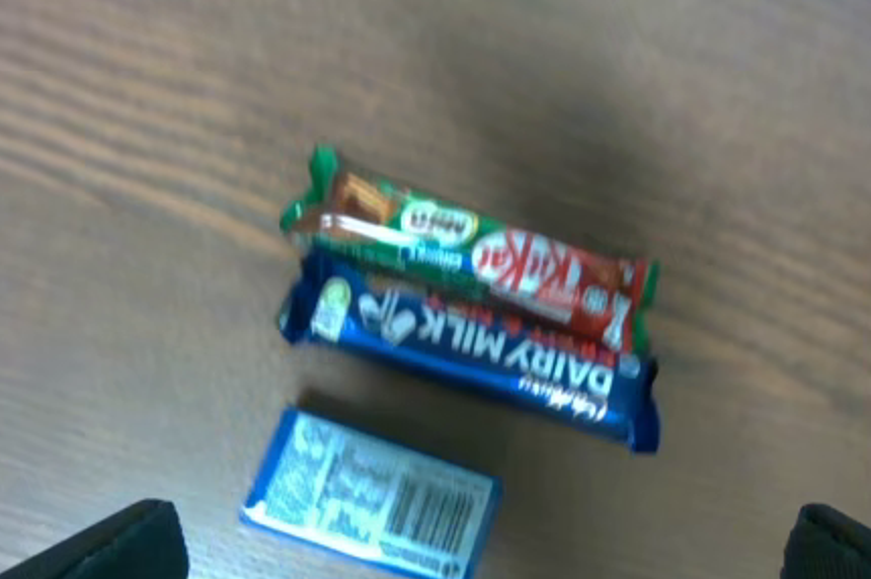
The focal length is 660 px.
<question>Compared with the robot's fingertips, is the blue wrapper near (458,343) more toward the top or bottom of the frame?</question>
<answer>top</answer>
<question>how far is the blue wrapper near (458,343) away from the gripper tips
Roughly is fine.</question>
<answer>0.14 m</answer>
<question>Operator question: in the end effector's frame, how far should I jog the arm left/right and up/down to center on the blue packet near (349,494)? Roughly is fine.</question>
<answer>0.04 m to the left, 0.07 m down</answer>
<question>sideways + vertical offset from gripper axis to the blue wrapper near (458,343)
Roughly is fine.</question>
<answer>0.01 m to the left, 0.04 m down</answer>
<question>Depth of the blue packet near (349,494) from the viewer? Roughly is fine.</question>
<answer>0.21 m</answer>
